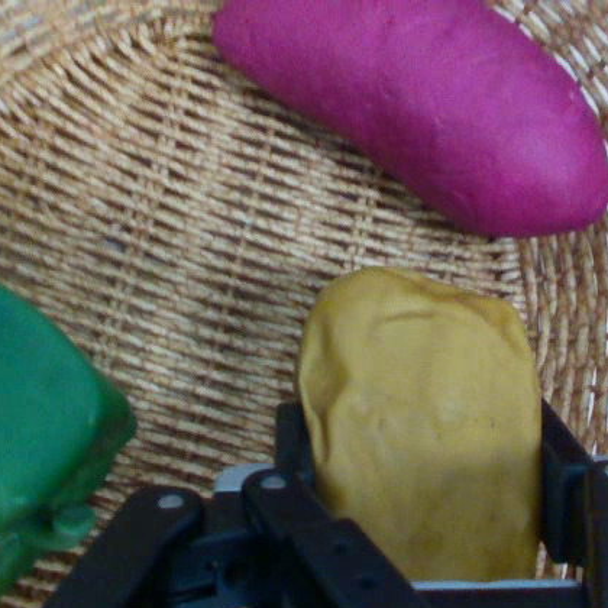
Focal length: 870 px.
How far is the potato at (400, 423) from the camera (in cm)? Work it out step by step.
Actual size ≈ 4.5 cm
Opposite edges: (306, 422), (540, 426)
Size in the image = √((540 - 306)² + (426 - 422)²) = 234 px
Depth = focal length × actual size / size in the image = 870 × 4.5 / 234 = 16.7 cm
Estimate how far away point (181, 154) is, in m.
0.26
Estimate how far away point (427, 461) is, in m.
0.17
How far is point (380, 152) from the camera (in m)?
0.24
